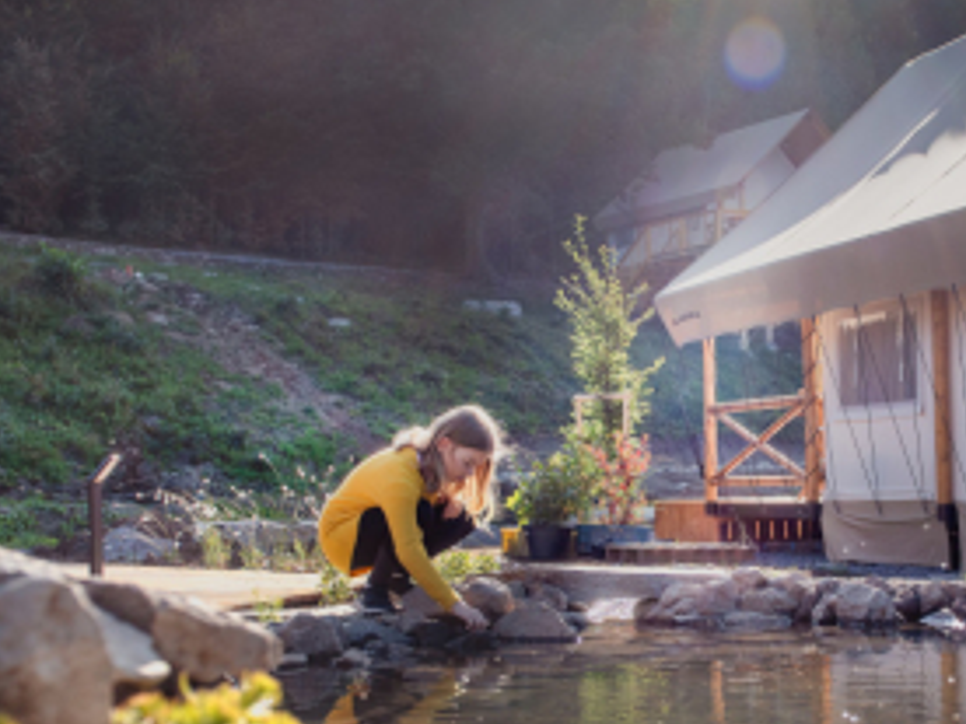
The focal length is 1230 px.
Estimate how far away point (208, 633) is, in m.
2.889
